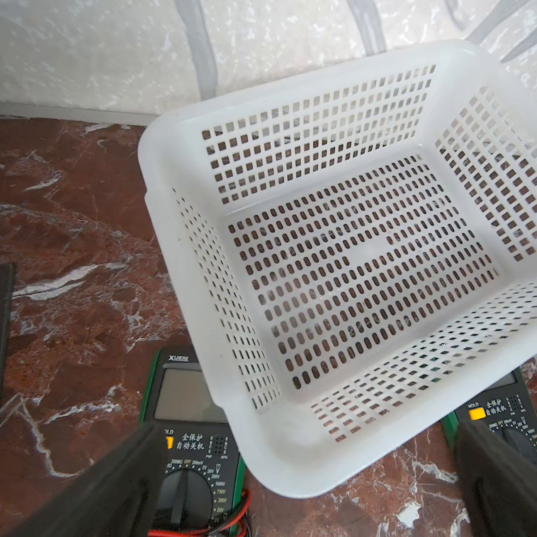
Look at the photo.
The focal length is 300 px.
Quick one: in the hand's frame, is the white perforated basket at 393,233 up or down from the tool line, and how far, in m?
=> It's 0.03 meters down.
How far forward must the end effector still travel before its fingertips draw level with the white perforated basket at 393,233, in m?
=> Close to 0.25 meters.
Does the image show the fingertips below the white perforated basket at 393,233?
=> Yes.
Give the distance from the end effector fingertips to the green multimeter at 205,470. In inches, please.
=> 7 inches.
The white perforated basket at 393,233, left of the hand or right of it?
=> The white perforated basket at 393,233? right.
